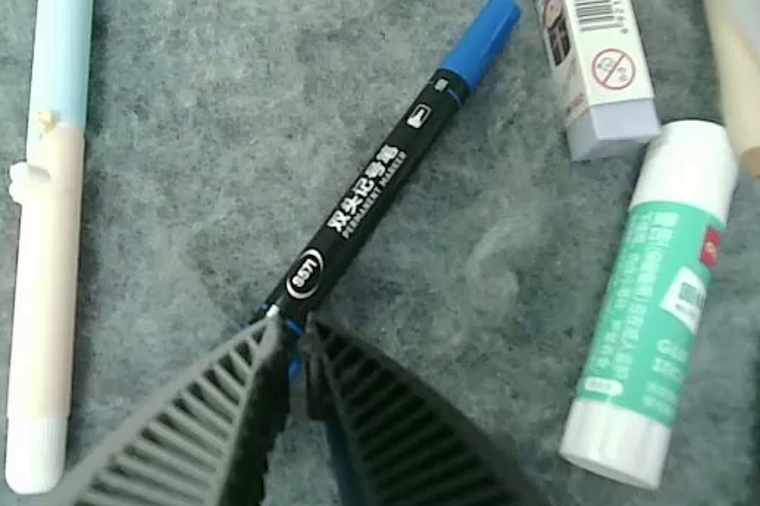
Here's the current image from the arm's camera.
Looking at this picture, how long is the glue stick? Give it in centimeters.
approximately 8.6 cm
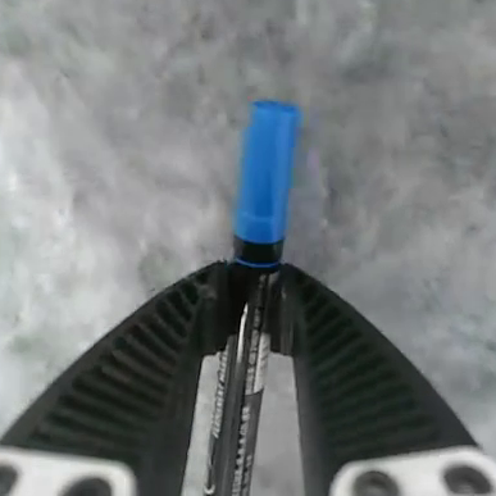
Looking at this picture, how long is the blue cap at (265,182)? Give it in centimeters.
approximately 2.9 cm
